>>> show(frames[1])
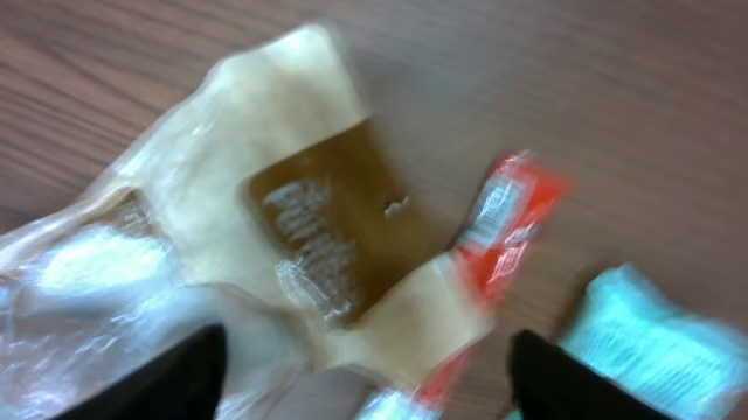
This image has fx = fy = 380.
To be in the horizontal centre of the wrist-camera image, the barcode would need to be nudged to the left.
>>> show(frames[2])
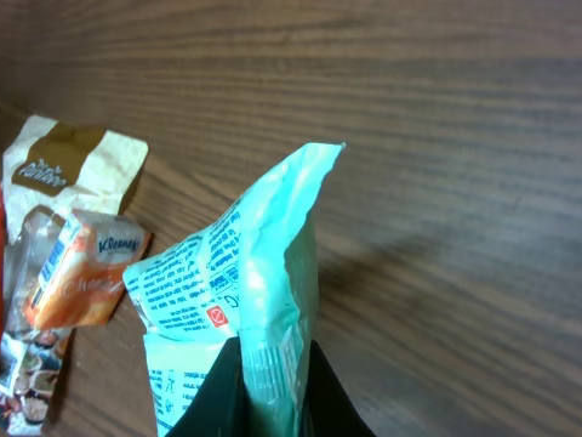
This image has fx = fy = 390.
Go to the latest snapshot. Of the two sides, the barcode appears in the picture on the left.
